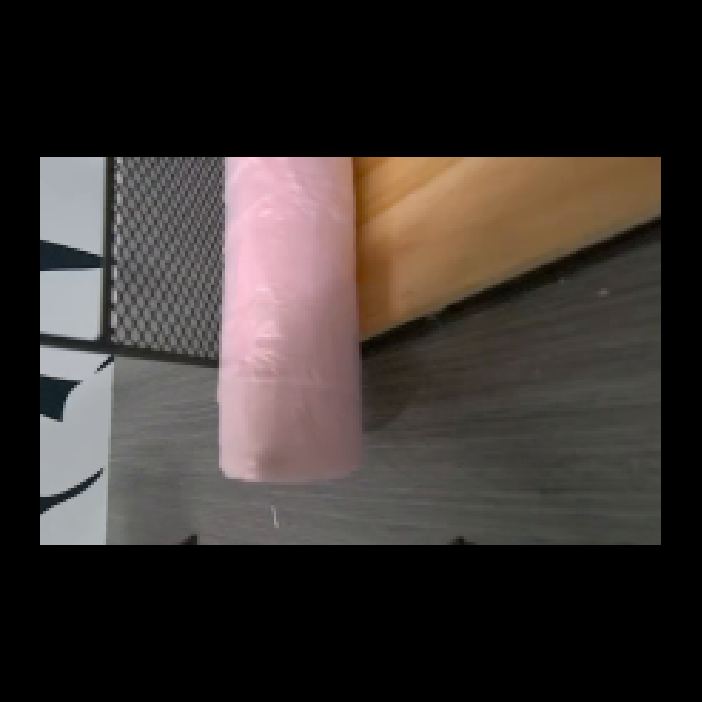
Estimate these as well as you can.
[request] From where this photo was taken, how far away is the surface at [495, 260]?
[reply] 4.7 inches
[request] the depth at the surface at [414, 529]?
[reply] 5.4 inches
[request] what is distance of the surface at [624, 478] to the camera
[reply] 4.2 inches
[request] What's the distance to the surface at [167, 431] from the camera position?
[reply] 10.1 inches
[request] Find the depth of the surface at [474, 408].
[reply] 5.2 inches
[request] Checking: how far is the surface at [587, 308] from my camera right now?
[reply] 4.5 inches
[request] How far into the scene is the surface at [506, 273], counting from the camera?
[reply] 4.7 inches
